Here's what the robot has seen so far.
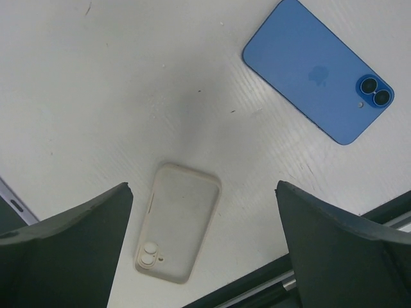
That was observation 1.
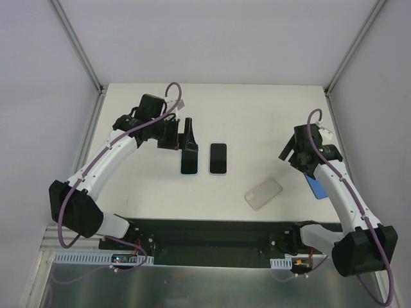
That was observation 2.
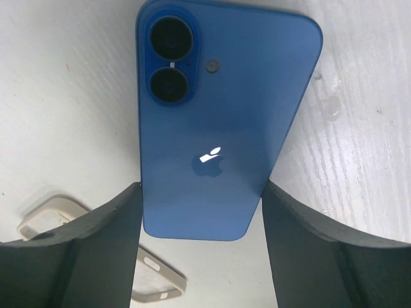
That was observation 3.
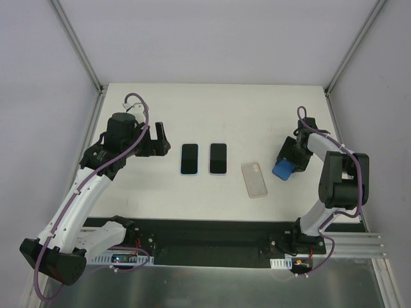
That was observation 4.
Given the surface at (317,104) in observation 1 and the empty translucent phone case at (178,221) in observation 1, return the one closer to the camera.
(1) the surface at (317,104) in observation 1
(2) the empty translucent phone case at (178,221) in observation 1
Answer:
(1) the surface at (317,104) in observation 1
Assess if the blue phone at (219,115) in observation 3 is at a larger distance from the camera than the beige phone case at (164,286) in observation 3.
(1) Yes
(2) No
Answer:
(2) No
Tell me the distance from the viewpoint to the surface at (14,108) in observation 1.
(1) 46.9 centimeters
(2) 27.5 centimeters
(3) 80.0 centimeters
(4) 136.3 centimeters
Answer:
(2) 27.5 centimeters
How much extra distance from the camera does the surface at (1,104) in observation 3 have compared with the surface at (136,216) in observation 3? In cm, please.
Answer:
2.1 centimeters
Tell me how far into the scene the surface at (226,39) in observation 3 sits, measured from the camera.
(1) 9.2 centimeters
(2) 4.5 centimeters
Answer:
(1) 9.2 centimeters
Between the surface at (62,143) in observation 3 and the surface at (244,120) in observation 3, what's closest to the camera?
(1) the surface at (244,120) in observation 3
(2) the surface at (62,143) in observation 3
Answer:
(1) the surface at (244,120) in observation 3
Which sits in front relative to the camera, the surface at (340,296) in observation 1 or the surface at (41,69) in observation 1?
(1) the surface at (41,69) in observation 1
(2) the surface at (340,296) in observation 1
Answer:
(2) the surface at (340,296) in observation 1
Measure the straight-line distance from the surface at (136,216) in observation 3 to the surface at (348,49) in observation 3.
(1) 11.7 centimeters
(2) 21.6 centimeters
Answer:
(1) 11.7 centimeters
